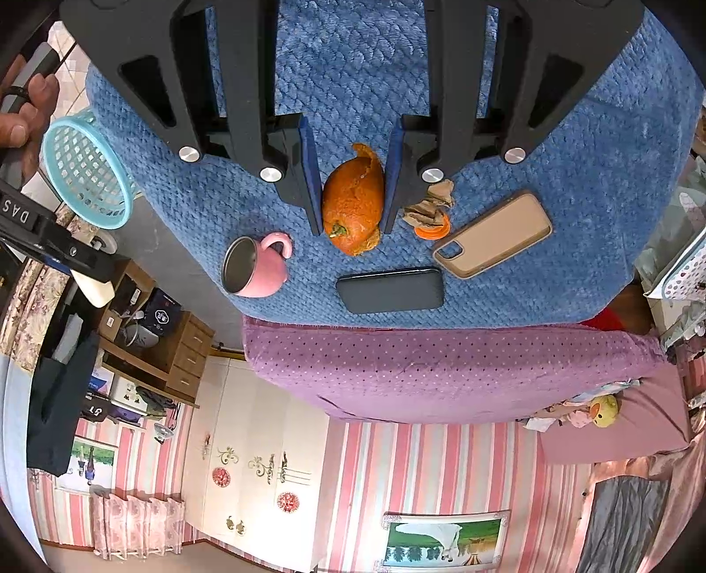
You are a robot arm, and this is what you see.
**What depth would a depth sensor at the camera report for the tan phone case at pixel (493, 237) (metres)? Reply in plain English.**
Roughly 0.289m.

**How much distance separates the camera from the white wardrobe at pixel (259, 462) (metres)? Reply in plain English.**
Looks like 2.050m.

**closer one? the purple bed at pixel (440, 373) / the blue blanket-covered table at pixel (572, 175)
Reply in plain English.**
That would be the blue blanket-covered table.

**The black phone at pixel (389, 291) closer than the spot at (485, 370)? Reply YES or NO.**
YES

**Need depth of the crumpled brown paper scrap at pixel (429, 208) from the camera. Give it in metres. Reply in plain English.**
0.244m from the camera.

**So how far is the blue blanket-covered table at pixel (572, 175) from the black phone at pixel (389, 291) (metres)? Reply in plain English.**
Around 0.289m.

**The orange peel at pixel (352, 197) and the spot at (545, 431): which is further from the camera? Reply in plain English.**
The spot at (545, 431), it's more distant.

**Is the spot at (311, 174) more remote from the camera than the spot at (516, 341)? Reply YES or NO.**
NO

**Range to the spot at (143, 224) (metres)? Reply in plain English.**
It's 1.081m away.

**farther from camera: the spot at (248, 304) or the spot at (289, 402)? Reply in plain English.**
It's the spot at (289, 402).

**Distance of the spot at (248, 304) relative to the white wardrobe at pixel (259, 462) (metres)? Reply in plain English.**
2.289m

